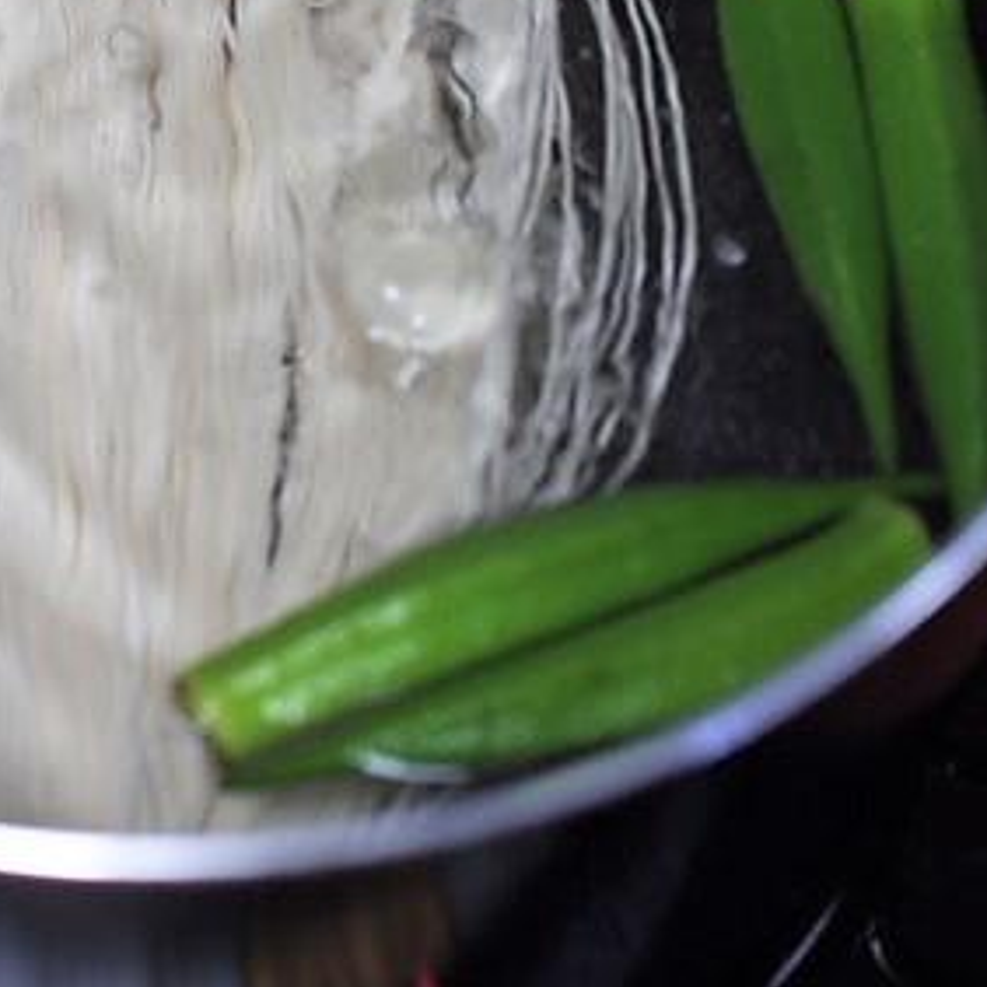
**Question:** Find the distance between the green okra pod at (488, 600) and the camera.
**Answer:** 41.1 centimetres

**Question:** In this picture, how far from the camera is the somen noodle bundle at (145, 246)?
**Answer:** 45.2 centimetres

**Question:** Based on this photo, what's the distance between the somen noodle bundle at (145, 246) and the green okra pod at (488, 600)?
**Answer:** 6.8 centimetres

